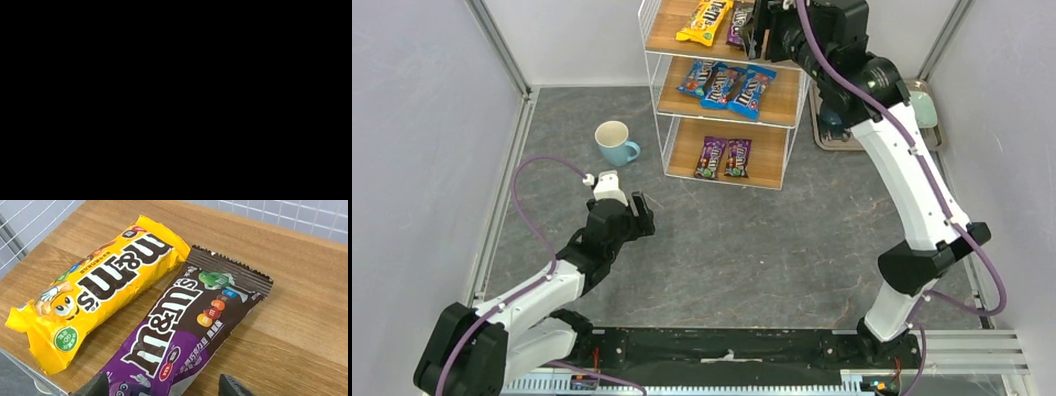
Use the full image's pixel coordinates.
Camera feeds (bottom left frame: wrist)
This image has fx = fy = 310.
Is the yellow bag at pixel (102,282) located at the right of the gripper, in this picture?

No.

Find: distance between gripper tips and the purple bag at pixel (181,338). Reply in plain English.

Measured from the fingertips, the purple bag at pixel (181,338) is 0.033 meters away.

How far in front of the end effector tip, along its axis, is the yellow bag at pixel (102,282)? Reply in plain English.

The along-axis distance from the fingertips to the yellow bag at pixel (102,282) works out to 0.080 meters.

